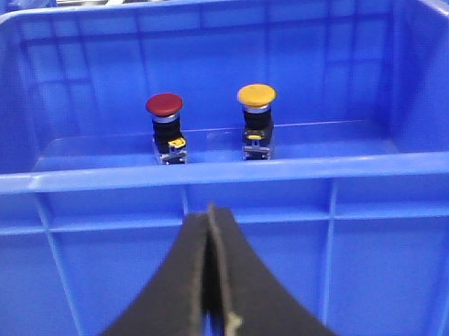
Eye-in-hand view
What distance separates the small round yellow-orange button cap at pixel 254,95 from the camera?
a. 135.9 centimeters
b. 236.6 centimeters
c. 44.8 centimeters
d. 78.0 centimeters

c

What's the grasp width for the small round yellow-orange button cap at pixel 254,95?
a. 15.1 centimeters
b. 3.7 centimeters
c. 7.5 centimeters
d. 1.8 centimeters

b

